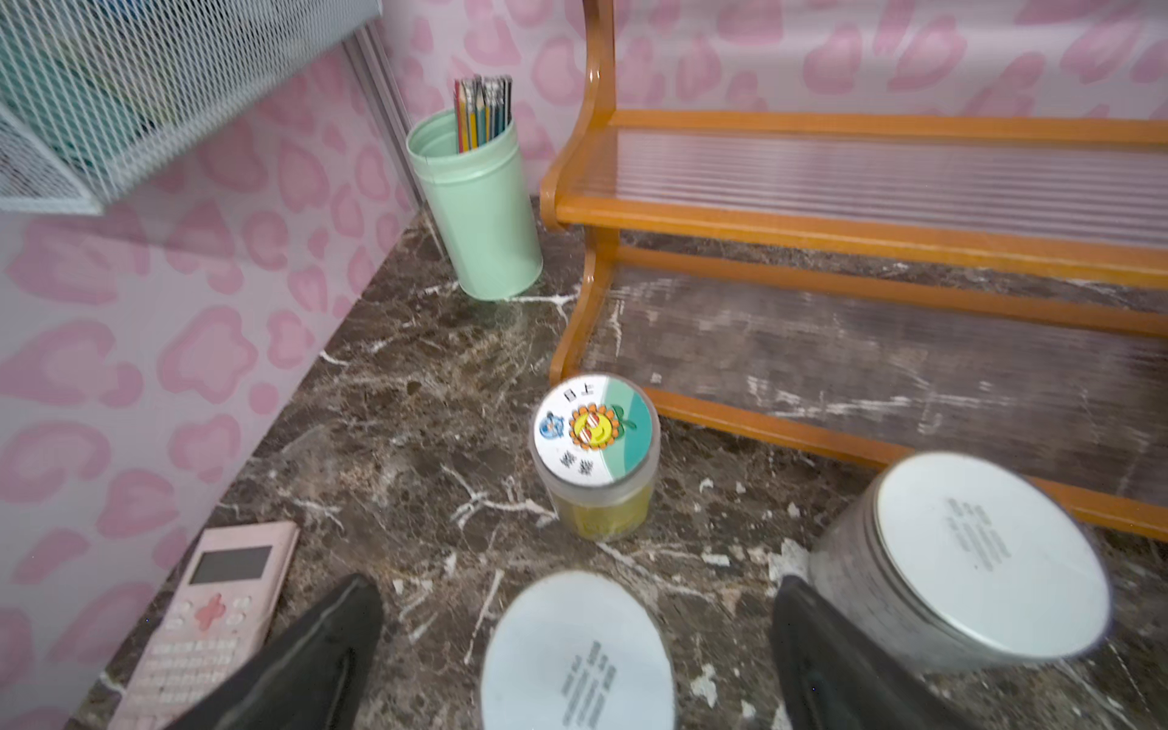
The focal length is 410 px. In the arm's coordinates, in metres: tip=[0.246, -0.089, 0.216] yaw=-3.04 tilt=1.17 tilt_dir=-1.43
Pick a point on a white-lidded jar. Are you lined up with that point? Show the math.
White-lidded jar: at (577, 657)
Where the gripper would land if it went straight down: (594, 653)
Error right in the image ≈ -0.007 m
Error up in the image ≈ -0.001 m
Image right, in the arm's axes = (cos(yaw), sin(yaw)) = (cos(-3.04), sin(-3.04)) = (-0.995, -0.101)
Image up, in the arm's axes = (-sin(yaw), cos(yaw)) = (0.101, -0.995)
Move = error right × image right + error up × image up = -0.007 × (-0.995, -0.101) + (-0.001) × (0.101, -0.995) = (0.007, 0.002) m
New position = tip + move = (0.246, -0.089) + (0.007, 0.002) = (0.253, -0.087) m
Length of the move = √(0.007² + 0.002²) = 0.007 m
Lined up (within 0.02 m)? 0.007 < 0.02, so yes
